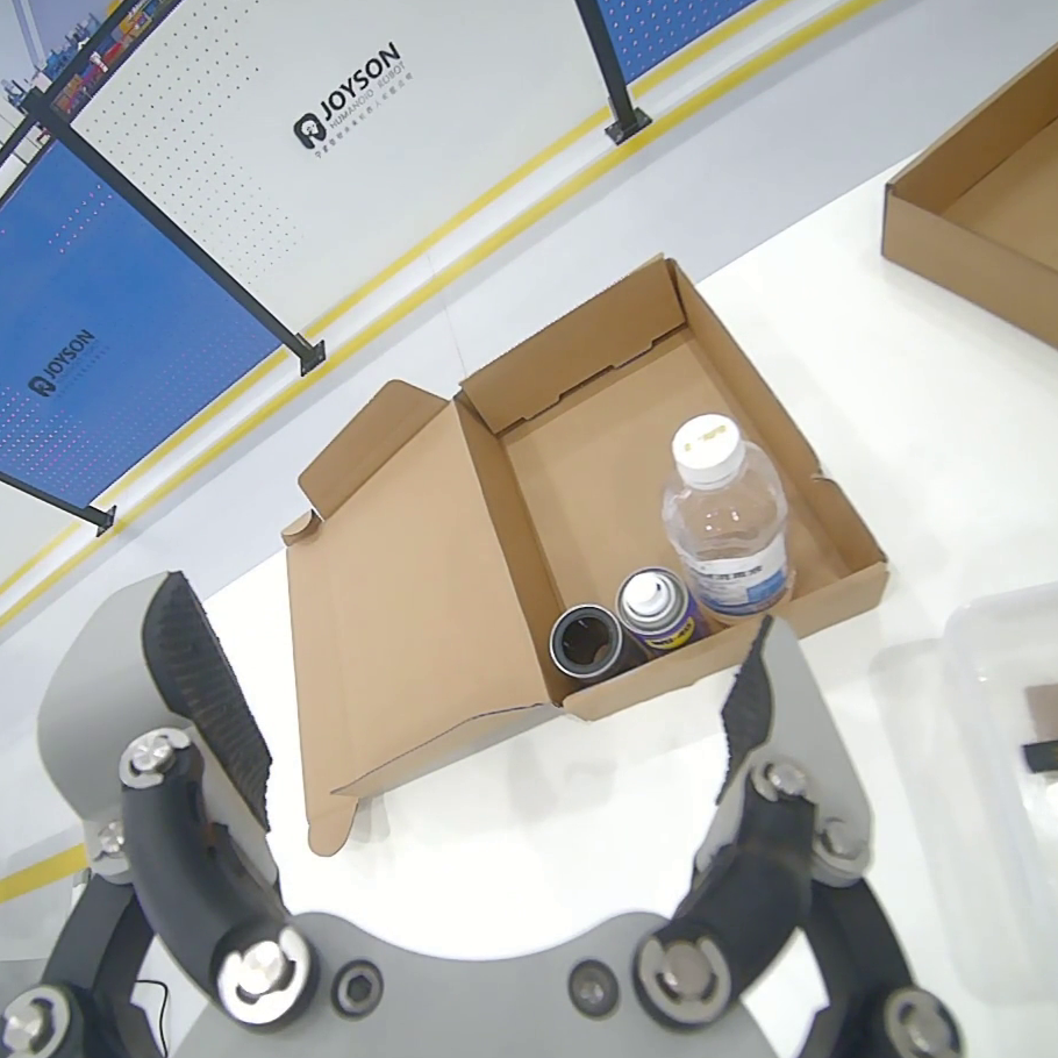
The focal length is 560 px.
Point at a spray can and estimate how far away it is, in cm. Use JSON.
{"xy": [657, 607], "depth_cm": 32.2}
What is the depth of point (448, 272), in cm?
212.5
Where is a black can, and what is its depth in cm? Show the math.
Position in the image: (583, 645)
Endpoints: (573, 608), (610, 677)
Size in the image = √((610 - 573)² + (677 - 608)²) = 78 px
Actual size ≈ 5.2 cm
Distance = focal length × actual size / size in the image = 560 × 5.2 / 78 = 37.3 cm
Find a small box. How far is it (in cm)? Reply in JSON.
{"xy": [606, 444], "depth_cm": 49.7}
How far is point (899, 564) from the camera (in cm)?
36.0
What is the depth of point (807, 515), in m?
0.39
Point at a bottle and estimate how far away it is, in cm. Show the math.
Position in the image: (727, 523)
Endpoints: (667, 538), (784, 493)
Size in the image = √((784 - 667)² + (538 - 493)²) = 125 px
Actual size ≈ 6.1 cm
Distance = focal length × actual size / size in the image = 560 × 6.1 / 125 = 27.3 cm
